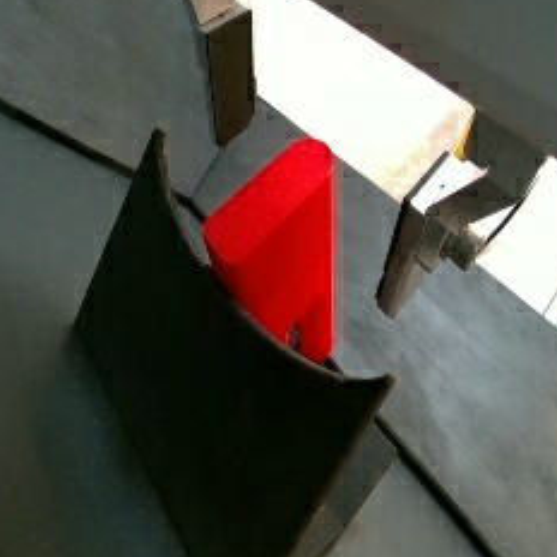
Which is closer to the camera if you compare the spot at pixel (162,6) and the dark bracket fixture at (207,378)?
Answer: The dark bracket fixture at (207,378) is in front.
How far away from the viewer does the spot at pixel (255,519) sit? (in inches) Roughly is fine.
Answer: The depth is 4 inches.
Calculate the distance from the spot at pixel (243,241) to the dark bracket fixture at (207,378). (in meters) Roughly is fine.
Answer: About 0.04 meters, straight-line.
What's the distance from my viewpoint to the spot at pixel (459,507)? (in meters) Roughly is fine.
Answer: Roughly 0.28 meters from the viewpoint.
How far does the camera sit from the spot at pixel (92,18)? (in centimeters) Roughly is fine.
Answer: 36 centimeters or so.
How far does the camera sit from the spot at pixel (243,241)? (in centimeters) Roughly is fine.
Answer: Maybe 12 centimeters.
